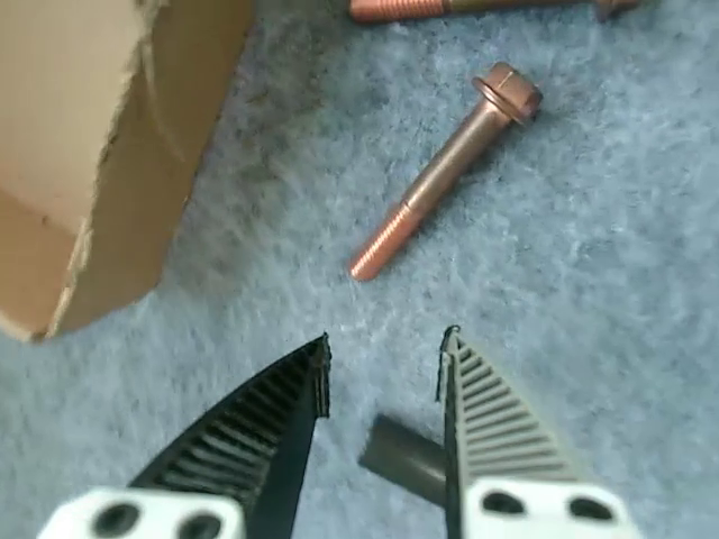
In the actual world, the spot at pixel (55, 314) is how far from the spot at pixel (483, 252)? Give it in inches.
Roughly 4.9 inches.

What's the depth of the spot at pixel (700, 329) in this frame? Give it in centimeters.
Roughly 14.4 centimeters.

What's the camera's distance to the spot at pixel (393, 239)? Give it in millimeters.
Roughly 156 millimeters.

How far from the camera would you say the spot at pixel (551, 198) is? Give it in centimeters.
Roughly 14.8 centimeters.

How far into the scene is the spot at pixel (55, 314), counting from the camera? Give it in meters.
Roughly 0.142 meters.

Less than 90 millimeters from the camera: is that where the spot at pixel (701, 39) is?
No.

